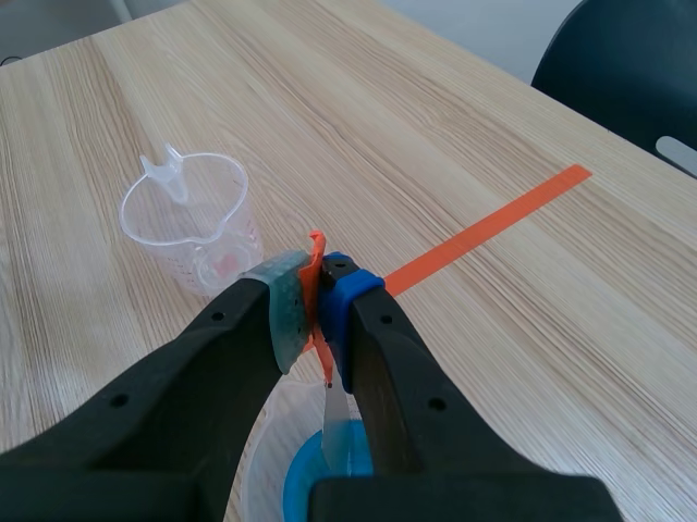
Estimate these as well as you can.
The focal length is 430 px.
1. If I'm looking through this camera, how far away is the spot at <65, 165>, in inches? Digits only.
19.0
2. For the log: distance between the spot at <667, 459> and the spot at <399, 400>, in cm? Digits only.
28.0
